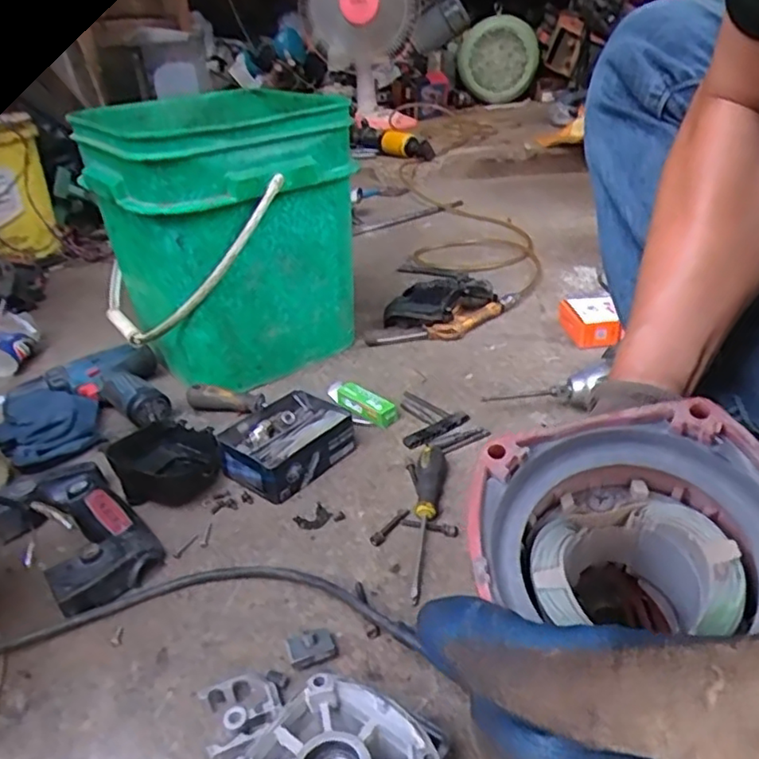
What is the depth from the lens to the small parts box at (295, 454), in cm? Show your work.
Opposite edges: (232, 480), (343, 409)
Physical size across the view ≈ 15.1 cm
Size in pixels = √((343 − 232)² + (480 − 409)²) = 132 px
Focal length ≈ 620 px
Distance from the camera = focal length × physical size / size in pixels = 620 × 15.1 / 132 = 70.9 cm
